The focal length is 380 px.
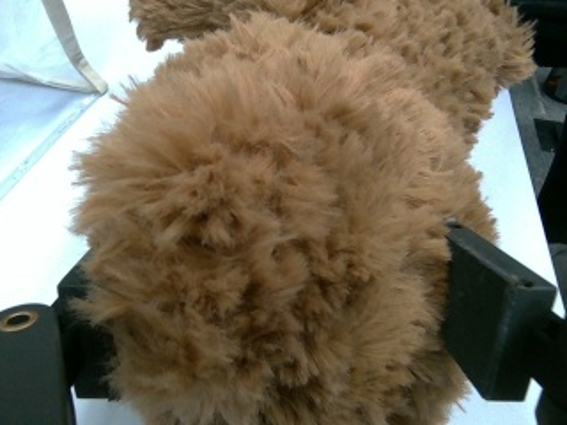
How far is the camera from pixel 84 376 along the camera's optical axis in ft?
0.226

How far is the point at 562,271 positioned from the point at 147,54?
0.400m

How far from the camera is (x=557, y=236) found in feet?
1.556

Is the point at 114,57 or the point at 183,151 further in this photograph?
the point at 114,57

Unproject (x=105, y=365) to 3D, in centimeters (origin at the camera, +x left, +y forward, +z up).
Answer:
(3.3, 6.7, -2.8)

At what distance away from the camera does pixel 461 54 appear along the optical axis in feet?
0.412

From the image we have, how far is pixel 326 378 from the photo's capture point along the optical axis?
2.63 inches

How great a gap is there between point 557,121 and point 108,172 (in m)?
1.525

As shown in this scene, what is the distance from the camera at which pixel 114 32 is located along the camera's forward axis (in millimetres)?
344

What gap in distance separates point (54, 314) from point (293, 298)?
4.2 cm

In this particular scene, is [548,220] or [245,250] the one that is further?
[548,220]

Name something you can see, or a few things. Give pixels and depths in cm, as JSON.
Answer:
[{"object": "brown fur", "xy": [273, 204], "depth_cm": 6.2}]

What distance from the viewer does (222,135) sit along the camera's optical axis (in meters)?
0.061

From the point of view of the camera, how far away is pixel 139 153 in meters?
0.058

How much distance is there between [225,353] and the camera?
6.0 cm

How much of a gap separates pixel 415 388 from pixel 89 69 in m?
0.293

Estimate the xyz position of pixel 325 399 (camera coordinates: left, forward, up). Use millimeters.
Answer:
(-7, 68, -33)

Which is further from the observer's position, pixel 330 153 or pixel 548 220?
pixel 548 220
